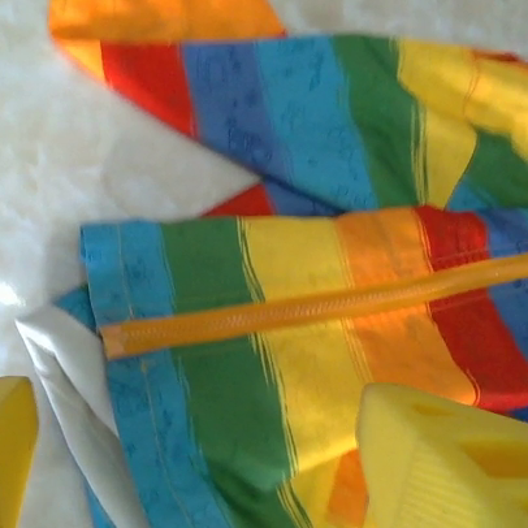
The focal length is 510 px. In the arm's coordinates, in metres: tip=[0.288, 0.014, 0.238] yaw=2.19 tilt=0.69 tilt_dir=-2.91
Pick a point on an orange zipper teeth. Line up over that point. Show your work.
Orange zipper teeth: at (132, 338)
Where the gripper would land: (86, 339)
Offset right in the picture ≈ 0.025 m
Offset up in the picture ≈ 0.001 m
Picture right, in the arm's axes = (cos(yaw), sin(yaw)) = (cos(2.19), sin(2.19)) = (-0.580, 0.814)
Picture up, in the arm's axes = (-sin(yaw), cos(yaw)) = (-0.814, -0.580)
Move = offset right × picture right + offset up × picture up = 0.025 × (-0.580, 0.814) + 0.001 × (-0.814, -0.580) = (-0.015, 0.020) m
Goal = tip + move = (0.288, 0.014) + (-0.015, 0.020) = (0.273, 0.034) m
Distance to move = √((-0.015)² + 0.020²) = 0.025 m
Lined up before moving (within 0.02 m)? 0.025 ≥ 0.02, so no
